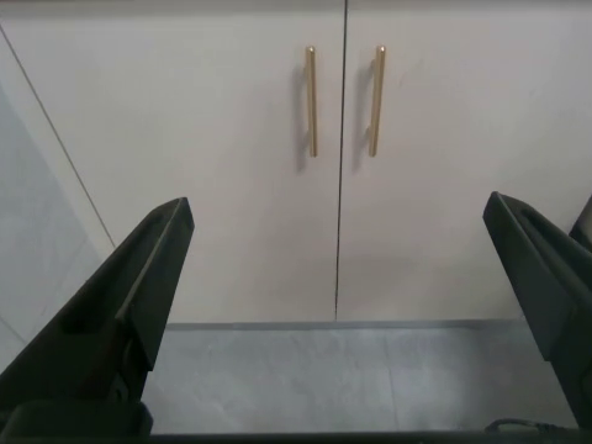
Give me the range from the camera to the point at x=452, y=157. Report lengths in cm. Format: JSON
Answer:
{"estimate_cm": 56.1}
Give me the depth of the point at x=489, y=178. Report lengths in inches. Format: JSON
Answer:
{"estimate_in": 23.1}
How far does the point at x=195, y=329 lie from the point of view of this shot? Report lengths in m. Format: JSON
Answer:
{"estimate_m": 0.981}
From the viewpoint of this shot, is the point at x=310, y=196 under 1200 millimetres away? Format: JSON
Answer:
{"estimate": true}
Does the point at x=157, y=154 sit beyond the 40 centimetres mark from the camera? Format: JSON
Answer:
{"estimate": true}
